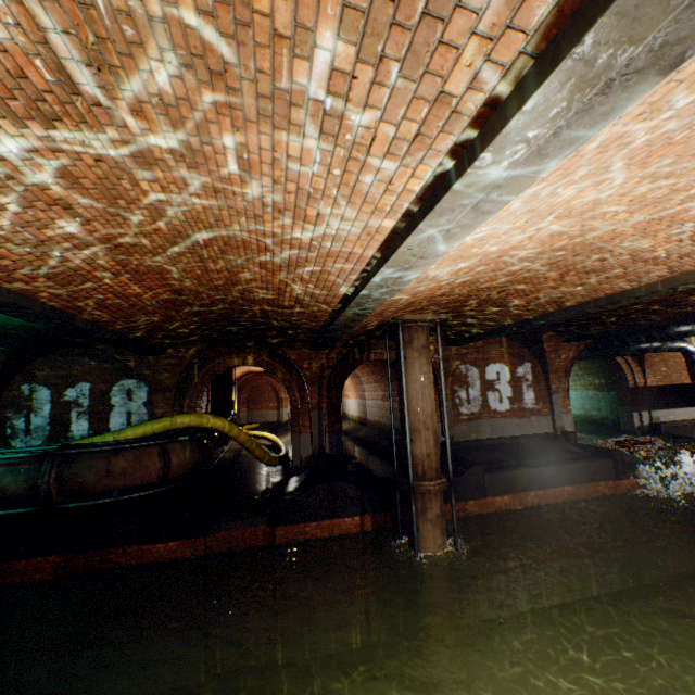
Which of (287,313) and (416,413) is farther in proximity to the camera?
(416,413)

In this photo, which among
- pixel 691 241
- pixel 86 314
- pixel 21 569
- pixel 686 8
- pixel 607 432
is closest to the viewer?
pixel 686 8

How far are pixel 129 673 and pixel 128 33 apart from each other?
1257 cm

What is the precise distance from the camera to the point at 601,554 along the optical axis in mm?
11719

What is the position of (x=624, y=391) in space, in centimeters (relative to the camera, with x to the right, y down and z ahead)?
(1262, 200, 1580)

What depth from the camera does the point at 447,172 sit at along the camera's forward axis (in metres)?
2.44

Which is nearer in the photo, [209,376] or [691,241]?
[691,241]

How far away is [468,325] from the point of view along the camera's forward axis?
397 inches

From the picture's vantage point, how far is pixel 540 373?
14719 mm

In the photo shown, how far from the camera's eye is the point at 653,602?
11422 mm

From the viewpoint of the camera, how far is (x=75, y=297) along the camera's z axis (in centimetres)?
514

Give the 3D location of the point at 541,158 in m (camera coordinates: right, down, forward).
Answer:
(1.19, -1.16, 2.13)

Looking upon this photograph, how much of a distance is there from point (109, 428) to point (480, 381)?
1341 cm

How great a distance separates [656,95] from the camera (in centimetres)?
199

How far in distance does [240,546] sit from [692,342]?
21.5 metres

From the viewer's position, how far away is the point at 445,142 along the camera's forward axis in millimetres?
2201

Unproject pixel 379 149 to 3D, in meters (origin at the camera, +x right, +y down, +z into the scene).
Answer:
(0.22, -1.34, 2.35)

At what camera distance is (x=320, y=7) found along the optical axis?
5.11 feet

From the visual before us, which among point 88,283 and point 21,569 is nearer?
point 88,283

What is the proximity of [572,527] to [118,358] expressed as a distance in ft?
52.8

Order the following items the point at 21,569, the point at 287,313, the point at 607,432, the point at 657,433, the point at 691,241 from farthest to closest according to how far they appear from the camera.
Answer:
the point at 607,432 → the point at 657,433 → the point at 21,569 → the point at 287,313 → the point at 691,241

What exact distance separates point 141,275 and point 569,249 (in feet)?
20.2

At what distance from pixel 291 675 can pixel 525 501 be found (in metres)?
8.44
